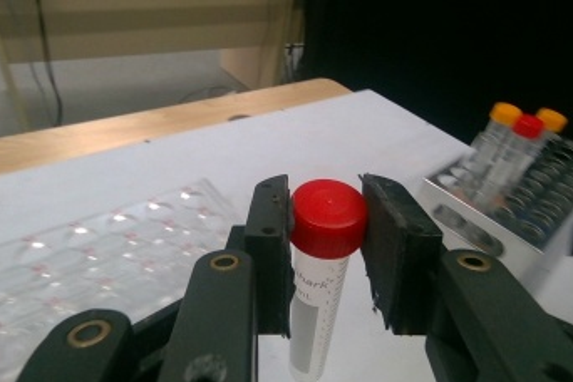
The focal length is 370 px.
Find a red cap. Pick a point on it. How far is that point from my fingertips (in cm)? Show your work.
Where the fingertips would meet: at (320, 207), depth: about 11.2 cm
Red cap: at (329, 203), depth: about 10.2 cm
Forward = object depth - fingertip depth = 10.2 - 11.2 = -1.0 cm
Right of the fingertips: about 0.2 cm
Down from the fingertips: about -0.1 cm
Straight-line distance = sqrt(forward^2 + right^2 + down^2) = sqrt((-1.0)^2 + 0.2^2 + (-0.1)^2) = 1.0 cm
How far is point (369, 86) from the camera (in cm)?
128.9
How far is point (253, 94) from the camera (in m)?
0.595
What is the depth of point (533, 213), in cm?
29.6
